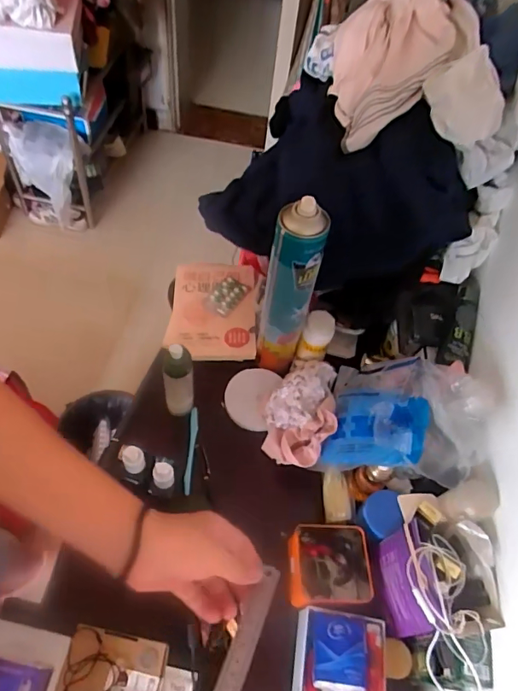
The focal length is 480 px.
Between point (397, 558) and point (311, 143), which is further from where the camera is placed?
point (311, 143)

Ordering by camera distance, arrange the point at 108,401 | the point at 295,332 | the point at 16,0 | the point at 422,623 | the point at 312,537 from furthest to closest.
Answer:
the point at 16,0 → the point at 108,401 → the point at 295,332 → the point at 312,537 → the point at 422,623

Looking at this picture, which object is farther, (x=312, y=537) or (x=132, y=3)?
(x=132, y=3)

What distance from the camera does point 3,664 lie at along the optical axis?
0.443 meters

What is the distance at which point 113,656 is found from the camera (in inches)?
20.14

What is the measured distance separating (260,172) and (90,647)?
734 millimetres

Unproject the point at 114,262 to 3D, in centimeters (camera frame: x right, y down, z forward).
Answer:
(-67.4, -38.2, 224.2)

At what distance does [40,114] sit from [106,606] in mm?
1641

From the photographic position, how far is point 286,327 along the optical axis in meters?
0.712

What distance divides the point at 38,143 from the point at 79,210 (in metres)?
0.286

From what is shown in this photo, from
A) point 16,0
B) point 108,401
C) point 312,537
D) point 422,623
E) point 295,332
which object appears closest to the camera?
point 422,623

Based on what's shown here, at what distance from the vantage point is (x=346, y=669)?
51.5cm

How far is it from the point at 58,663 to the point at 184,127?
2.388 meters

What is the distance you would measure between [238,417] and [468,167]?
1.547ft

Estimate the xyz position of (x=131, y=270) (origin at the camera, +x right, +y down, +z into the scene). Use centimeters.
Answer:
(-59.5, -34.7, 224.8)

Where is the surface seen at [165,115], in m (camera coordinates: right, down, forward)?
(-0.450, -1.085, 2.350)

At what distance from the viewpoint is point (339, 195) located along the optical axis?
0.706 metres

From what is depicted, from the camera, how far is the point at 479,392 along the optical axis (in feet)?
1.826

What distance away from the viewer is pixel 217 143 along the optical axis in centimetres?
242.8

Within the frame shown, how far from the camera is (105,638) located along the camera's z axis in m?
0.521

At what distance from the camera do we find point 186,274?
908 mm

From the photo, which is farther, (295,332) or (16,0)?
(16,0)

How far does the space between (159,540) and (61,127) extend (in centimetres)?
185.7
